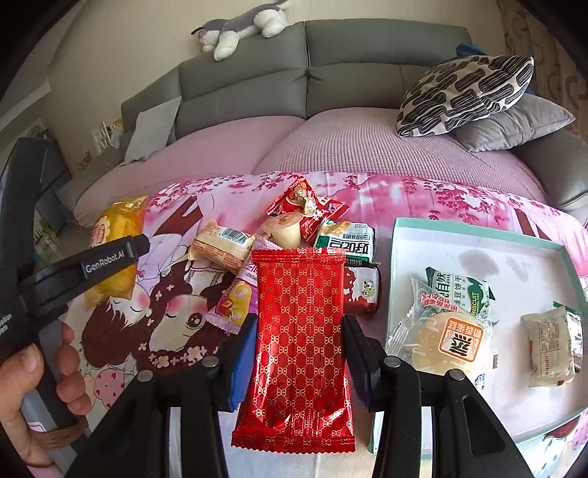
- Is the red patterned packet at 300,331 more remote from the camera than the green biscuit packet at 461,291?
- No
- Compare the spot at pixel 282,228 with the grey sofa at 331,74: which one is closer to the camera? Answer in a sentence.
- That's the spot at pixel 282,228.
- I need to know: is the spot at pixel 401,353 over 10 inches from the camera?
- No
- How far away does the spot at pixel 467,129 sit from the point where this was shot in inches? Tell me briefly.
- Maybe 13.7 inches.
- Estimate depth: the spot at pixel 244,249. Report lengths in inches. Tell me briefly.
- Approximately 9.7 inches.
